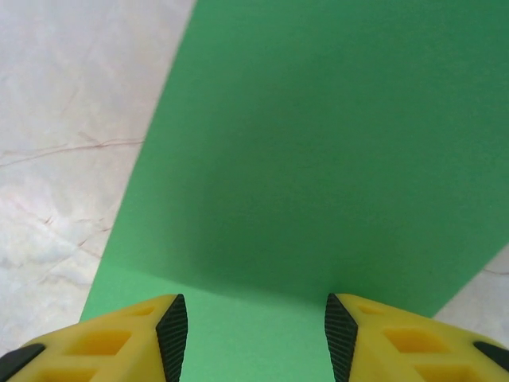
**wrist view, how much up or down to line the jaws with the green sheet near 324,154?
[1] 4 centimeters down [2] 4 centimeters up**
2

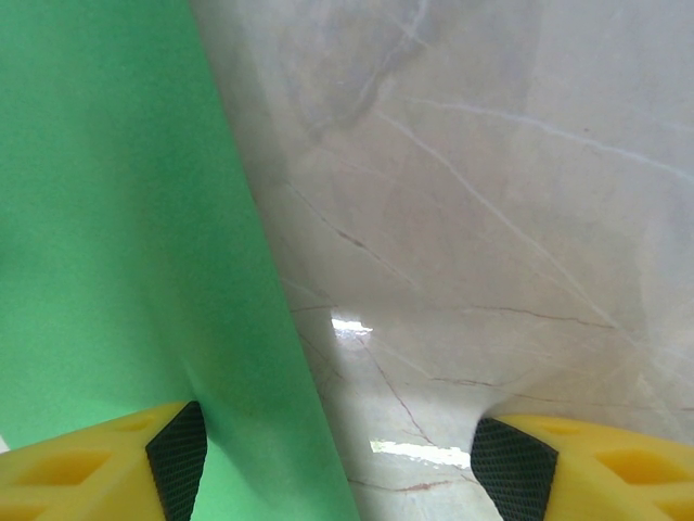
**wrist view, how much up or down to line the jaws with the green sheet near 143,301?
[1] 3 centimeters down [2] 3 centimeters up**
2

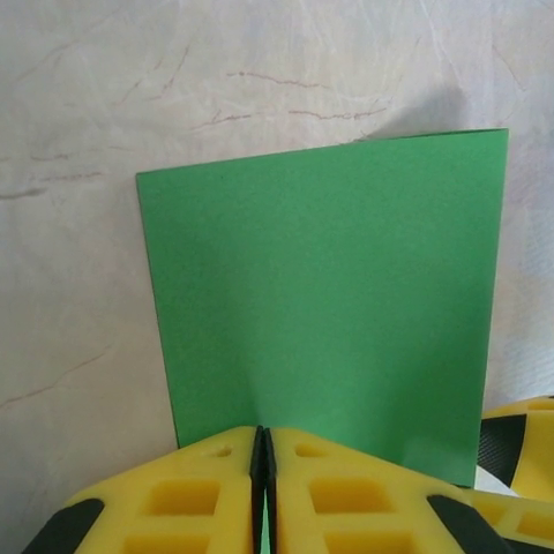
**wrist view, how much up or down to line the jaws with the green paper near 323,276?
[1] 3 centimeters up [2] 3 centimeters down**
1

